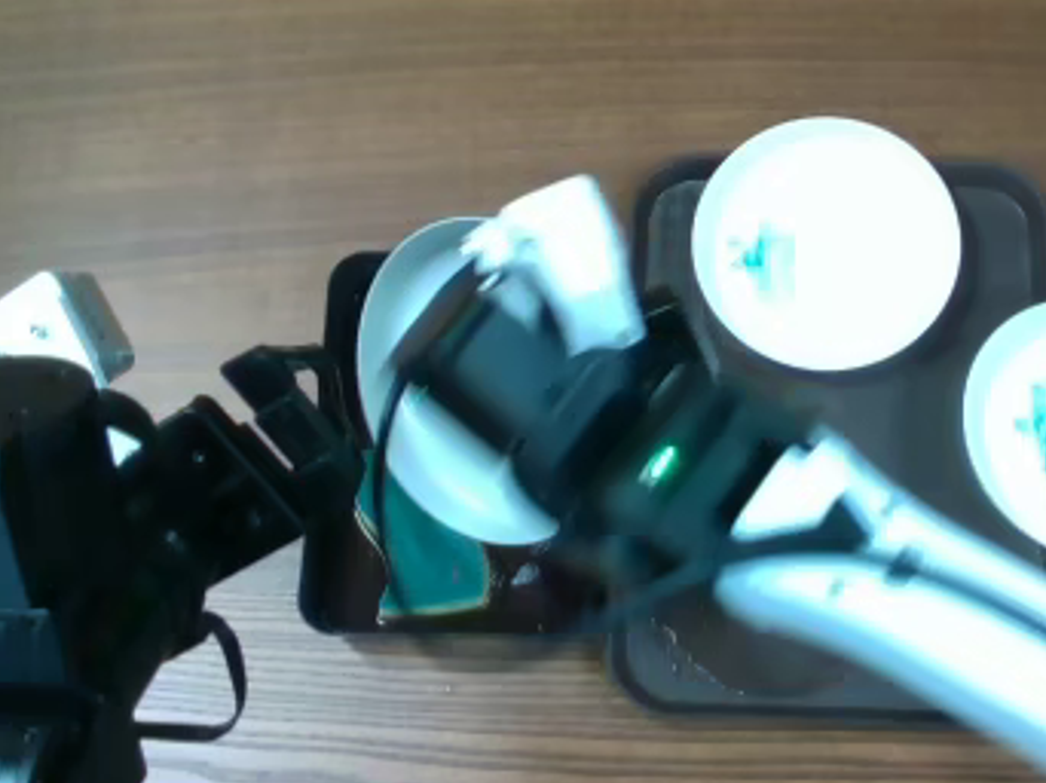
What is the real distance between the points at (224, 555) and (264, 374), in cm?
7.1
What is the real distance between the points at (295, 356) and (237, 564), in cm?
8.9
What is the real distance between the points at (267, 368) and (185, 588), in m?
0.091
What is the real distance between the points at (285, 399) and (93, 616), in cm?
12.2
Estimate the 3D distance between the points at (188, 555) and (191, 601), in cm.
1.7
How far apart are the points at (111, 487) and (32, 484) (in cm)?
3.1
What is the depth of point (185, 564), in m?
0.503
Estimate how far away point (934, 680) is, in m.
0.486
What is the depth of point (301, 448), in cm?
54.5
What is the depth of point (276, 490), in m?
0.533
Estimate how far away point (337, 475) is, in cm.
55.0
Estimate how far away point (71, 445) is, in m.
0.418
